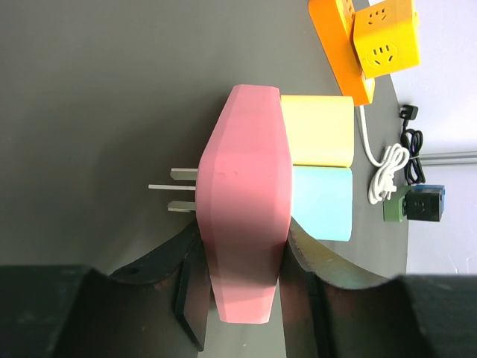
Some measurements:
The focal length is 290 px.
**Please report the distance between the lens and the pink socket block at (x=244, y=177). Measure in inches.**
3.7

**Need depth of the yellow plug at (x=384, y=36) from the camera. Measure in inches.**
11.9

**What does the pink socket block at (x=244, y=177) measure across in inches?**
1.2

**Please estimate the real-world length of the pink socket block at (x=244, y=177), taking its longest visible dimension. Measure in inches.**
5.3

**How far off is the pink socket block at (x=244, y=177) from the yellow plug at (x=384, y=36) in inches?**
11.7

